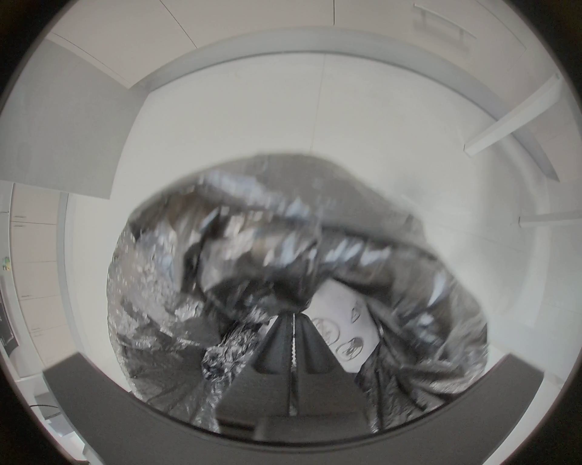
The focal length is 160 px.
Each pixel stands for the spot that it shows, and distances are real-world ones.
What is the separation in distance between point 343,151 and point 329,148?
0.028 m

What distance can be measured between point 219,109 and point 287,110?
185 mm

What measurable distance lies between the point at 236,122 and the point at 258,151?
4.26 inches

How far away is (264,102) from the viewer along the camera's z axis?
0.297 meters

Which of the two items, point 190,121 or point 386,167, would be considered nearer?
point 386,167

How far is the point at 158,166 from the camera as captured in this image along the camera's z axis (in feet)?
1.131

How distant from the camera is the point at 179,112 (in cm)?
34.1

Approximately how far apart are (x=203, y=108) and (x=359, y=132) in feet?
1.340

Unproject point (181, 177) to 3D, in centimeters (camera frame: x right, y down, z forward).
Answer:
(-27.0, -13.8, 32.6)

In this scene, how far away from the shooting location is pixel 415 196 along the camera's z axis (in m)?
0.252

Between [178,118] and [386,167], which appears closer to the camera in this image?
[386,167]

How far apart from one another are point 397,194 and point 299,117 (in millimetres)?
251

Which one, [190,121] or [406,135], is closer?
[406,135]

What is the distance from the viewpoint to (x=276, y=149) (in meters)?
0.290

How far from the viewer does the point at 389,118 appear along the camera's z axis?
0.840ft

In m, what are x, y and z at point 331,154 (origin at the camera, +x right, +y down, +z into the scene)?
(0.076, -0.149, 0.275)

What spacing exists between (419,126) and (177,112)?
66.4cm

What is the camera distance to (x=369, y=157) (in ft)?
0.868

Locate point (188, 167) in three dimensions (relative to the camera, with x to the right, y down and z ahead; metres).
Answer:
(-0.252, -0.160, 0.324)

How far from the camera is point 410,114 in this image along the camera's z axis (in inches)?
9.76

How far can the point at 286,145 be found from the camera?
28.7 cm
